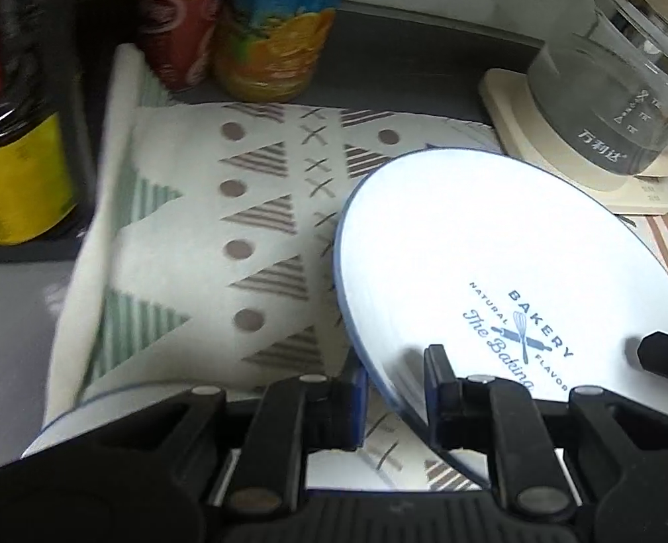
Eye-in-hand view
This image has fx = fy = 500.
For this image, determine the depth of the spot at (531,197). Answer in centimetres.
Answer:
21.5 cm
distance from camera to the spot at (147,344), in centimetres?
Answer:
25.9 cm
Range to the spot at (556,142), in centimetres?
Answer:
37.4 cm
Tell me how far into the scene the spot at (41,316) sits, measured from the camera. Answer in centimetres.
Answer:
25.0 cm
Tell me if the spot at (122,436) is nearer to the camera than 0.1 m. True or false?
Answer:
true
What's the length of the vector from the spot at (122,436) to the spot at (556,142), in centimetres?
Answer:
39.4 cm
